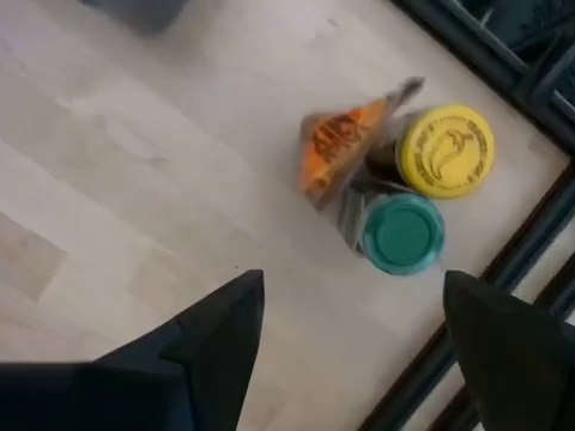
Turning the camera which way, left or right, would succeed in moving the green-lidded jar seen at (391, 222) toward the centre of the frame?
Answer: right
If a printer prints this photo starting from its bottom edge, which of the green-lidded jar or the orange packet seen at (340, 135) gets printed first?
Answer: the green-lidded jar
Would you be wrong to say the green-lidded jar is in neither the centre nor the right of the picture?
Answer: yes
